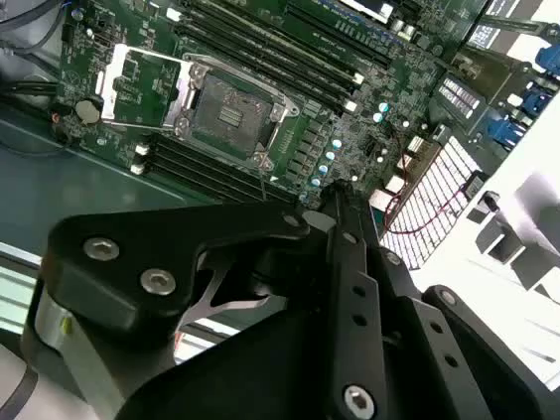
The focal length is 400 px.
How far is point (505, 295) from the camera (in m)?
0.46
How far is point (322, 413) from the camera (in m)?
0.06
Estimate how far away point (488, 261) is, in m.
0.43
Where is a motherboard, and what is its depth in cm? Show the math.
Position in the image: (223, 99)
Edge pixels: (55, 103), (427, 103)
Apparent span = 427 − 55 = 372 px
True span ≈ 32.0 cm
Depth = focal length × true span / apparent span = 400 × 32.0 / 372 = 34.4 cm
